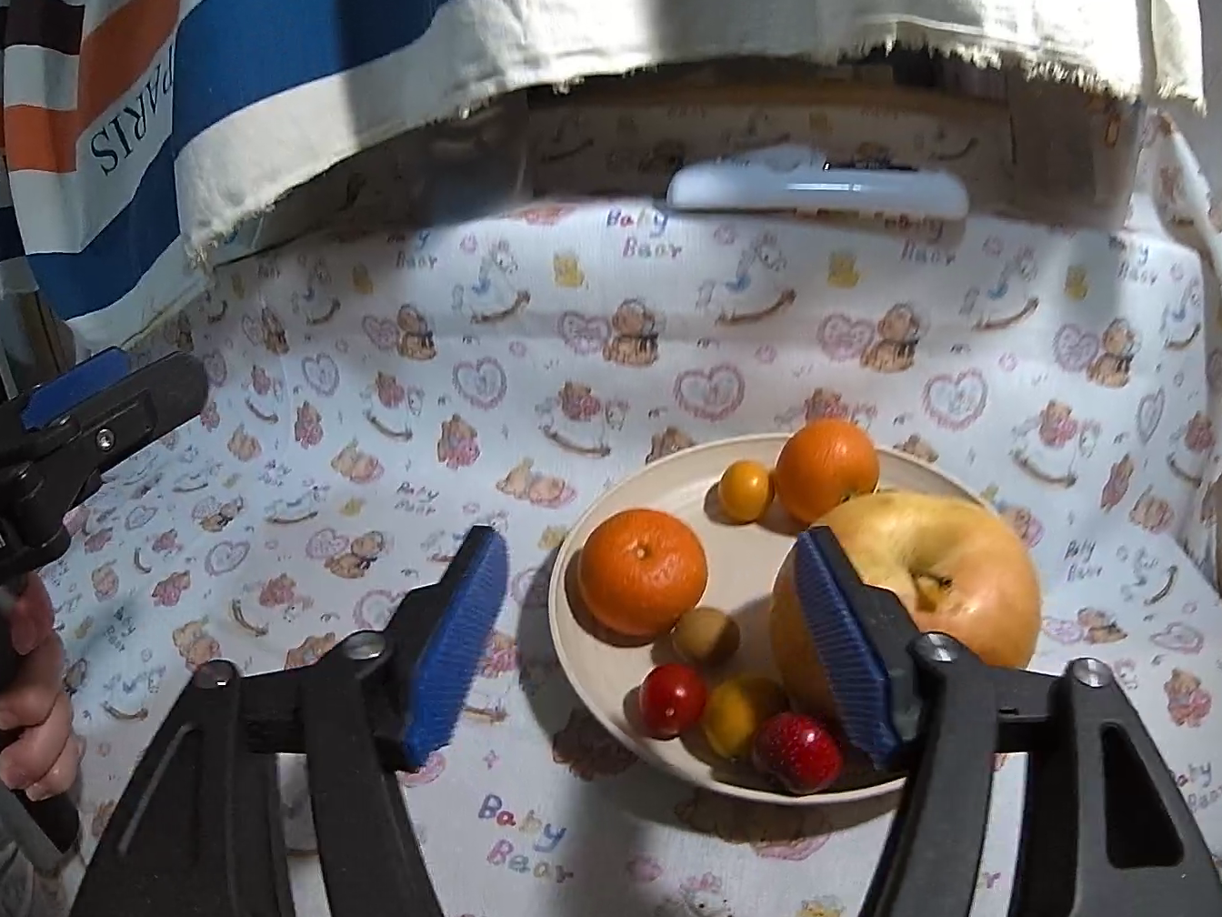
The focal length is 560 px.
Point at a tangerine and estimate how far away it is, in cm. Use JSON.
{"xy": [644, 566], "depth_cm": 19.4}
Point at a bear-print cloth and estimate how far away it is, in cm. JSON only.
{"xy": [406, 389], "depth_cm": 32.8}
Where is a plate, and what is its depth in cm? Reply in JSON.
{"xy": [745, 558], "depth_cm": 24.2}
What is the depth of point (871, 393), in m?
0.27
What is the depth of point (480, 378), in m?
0.31
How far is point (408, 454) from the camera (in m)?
0.33
